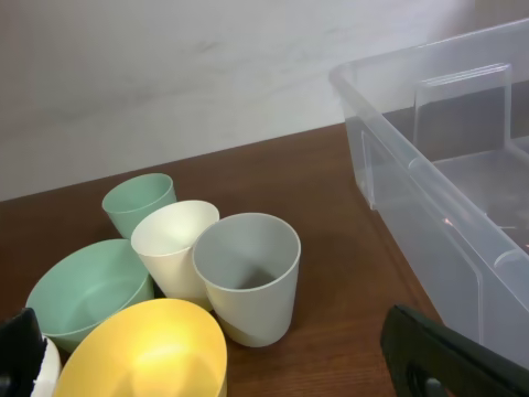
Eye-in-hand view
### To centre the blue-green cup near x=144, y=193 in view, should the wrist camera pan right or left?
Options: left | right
left

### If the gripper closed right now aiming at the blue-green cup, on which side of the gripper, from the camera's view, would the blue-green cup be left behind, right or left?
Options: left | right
left

